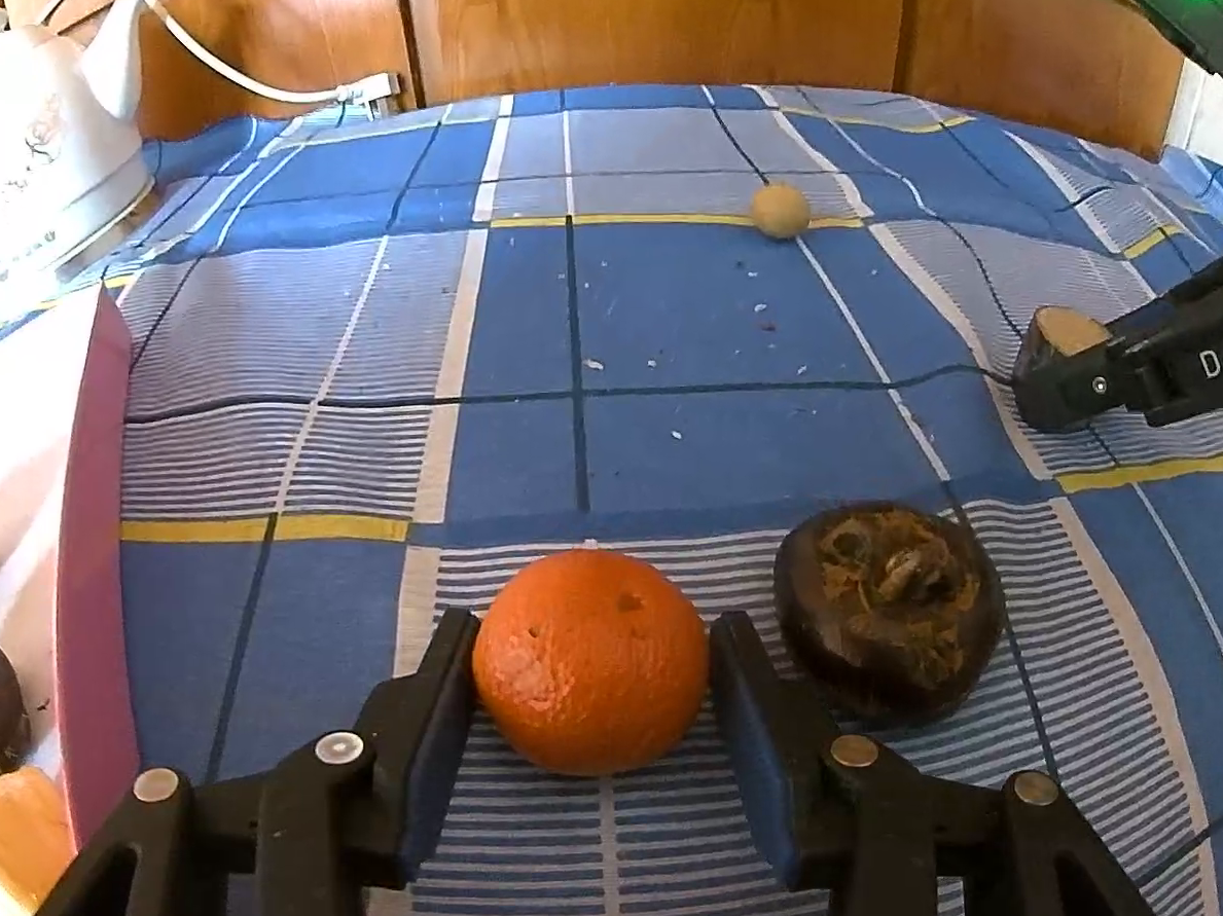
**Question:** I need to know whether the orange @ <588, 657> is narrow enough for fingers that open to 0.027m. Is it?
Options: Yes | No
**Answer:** No

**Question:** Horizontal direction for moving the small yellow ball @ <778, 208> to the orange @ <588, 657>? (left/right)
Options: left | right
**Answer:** left

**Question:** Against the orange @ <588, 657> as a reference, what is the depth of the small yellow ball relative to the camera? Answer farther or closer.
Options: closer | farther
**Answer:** farther

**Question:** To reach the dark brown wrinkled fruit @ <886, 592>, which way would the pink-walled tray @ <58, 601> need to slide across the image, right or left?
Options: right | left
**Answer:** right

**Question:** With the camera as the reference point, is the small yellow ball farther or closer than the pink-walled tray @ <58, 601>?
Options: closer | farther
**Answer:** farther

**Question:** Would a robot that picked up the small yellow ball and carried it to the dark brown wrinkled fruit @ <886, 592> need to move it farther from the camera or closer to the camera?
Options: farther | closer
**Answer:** closer

